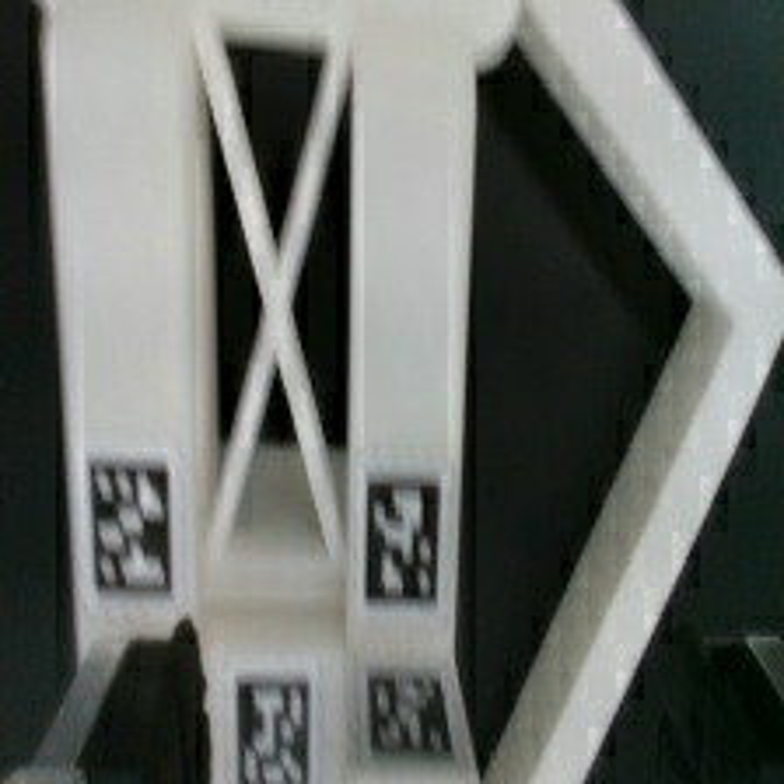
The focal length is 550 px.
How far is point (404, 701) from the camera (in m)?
0.140
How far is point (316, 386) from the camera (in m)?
0.240
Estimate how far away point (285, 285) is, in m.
0.145
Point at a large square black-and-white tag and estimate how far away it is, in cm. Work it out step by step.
Position in the image: (127, 498)
Edges: (92, 526), (169, 526)
Size in the image = 169 - 92 = 77 px
Physical size ≈ 1.9 cm
Distance from the camera = focal length × physical size / size in the image = 550 × 1.9 / 77 = 13.6 cm
